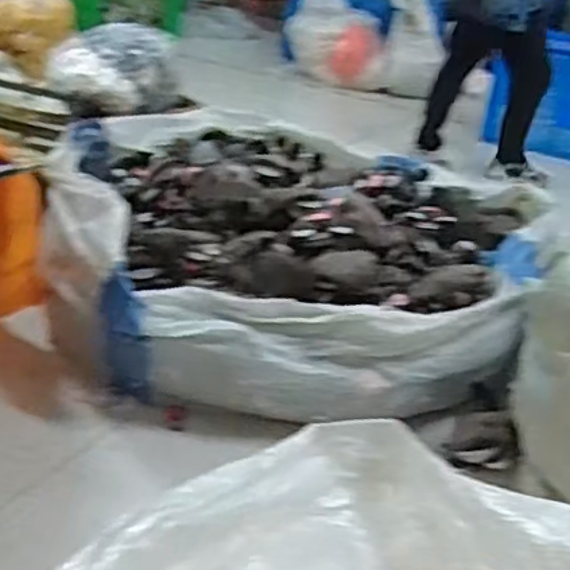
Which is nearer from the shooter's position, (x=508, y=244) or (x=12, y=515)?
(x=12, y=515)

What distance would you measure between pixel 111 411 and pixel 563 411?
888mm

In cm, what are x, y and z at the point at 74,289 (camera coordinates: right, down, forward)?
(-43.0, 0.8, 157.5)

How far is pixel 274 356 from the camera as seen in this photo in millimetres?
1503

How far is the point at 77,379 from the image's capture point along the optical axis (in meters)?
1.669

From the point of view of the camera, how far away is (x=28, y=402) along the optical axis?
1.605 meters

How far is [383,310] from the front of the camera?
163.1 centimetres

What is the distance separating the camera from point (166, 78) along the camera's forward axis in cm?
258.9

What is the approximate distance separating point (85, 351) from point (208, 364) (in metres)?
0.282

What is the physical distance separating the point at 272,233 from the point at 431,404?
517 millimetres

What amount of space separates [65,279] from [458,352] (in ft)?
2.738

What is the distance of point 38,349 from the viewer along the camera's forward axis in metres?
1.757

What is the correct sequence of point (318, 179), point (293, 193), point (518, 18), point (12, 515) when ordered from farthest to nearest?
1. point (518, 18)
2. point (318, 179)
3. point (293, 193)
4. point (12, 515)

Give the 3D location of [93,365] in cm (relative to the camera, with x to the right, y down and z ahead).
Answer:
(-40.4, 17.0, 162.9)

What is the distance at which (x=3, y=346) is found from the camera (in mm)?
1728

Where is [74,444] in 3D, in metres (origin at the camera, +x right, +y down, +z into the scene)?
(-0.414, 0.313, 1.528)

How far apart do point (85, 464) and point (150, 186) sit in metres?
0.691

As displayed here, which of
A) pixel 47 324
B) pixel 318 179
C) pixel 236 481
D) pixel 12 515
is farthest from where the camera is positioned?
pixel 318 179

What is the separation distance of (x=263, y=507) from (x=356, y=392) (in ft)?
2.111

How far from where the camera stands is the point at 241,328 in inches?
58.56

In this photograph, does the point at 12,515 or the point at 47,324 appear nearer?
the point at 12,515

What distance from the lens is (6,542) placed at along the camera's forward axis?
134.9 cm

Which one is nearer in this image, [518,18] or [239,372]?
[239,372]
